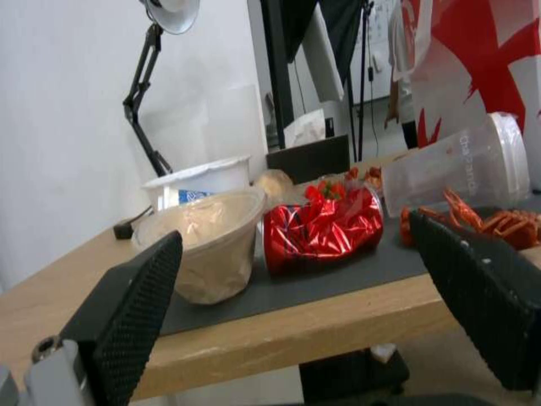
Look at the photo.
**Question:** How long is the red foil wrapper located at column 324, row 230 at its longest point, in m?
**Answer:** It's about 0.129 meters long.

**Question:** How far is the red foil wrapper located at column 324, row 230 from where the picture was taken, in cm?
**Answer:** It's about 30.5 centimeters away.

